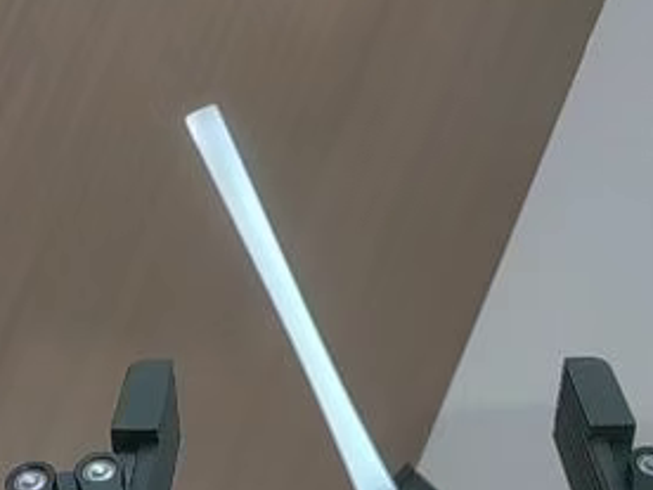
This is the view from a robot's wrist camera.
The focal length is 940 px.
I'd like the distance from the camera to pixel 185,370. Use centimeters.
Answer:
56.9 centimeters.
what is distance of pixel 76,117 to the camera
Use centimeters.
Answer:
45.6 centimeters.
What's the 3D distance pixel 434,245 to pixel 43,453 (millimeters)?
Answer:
327 millimeters.
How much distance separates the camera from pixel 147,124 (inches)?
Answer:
19.2 inches.
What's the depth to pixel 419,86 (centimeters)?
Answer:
63.3 centimeters.
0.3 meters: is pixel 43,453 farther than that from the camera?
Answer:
Yes.
